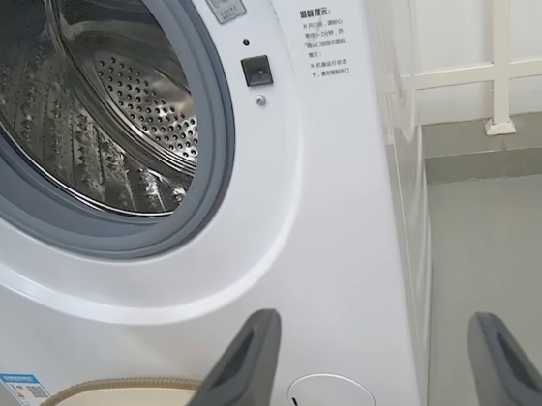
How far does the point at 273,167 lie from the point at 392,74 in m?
0.129

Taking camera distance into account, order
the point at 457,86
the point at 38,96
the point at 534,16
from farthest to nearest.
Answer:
1. the point at 457,86
2. the point at 534,16
3. the point at 38,96

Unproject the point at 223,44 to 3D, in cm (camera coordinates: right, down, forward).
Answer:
(-3.4, -11.8, 38.5)

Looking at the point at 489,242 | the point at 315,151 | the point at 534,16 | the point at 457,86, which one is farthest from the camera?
the point at 457,86

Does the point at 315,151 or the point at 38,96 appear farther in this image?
the point at 38,96

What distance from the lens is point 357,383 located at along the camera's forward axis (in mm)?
507

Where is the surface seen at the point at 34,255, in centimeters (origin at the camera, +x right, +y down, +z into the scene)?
(-25.0, 5.8, 56.5)

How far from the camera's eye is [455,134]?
1.159m

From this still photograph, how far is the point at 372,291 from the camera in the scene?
0.439m

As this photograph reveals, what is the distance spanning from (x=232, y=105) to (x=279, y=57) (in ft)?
0.192

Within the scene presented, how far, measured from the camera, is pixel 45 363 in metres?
0.641

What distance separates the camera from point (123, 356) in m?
0.589

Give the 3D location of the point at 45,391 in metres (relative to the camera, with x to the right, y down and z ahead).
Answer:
(-0.295, 0.249, 0.673)

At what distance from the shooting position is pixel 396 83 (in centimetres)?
43.4

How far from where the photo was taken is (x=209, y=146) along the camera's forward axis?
1.417ft

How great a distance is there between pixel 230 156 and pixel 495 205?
74.0 cm

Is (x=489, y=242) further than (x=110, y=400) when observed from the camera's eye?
Yes

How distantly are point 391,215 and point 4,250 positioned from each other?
1.395 ft

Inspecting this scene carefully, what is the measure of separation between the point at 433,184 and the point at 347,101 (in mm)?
841

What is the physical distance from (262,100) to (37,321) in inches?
15.58

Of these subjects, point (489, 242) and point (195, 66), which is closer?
point (195, 66)

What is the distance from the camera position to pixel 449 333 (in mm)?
681

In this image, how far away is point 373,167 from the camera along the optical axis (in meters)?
0.379
